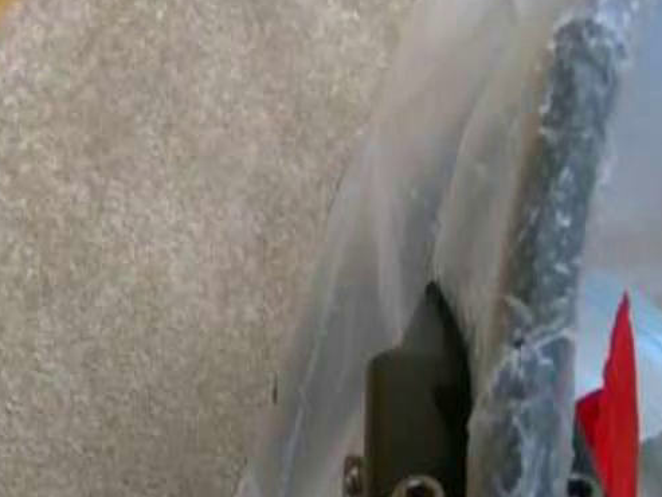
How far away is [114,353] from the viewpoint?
418 millimetres

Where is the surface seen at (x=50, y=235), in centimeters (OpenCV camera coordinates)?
(-17.9, -0.5, 43.7)

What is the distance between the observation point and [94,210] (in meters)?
0.45

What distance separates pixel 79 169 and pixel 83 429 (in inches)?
5.37

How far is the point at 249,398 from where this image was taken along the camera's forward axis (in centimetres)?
42.8

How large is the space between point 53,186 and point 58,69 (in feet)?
0.23

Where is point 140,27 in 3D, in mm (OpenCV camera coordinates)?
(-141, -122, 516)

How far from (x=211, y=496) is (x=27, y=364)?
12.4 cm

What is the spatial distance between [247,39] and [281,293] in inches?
6.61

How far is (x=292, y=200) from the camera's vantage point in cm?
49.3

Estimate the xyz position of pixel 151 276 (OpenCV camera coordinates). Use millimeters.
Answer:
(-118, 15, 444)

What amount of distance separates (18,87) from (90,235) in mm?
95

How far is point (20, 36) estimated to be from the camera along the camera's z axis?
485mm

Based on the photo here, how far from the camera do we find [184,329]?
17.17 inches

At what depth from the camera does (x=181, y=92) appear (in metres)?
0.50

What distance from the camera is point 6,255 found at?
0.42 meters

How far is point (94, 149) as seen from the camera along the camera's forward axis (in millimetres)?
468

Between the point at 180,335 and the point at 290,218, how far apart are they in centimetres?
10.5
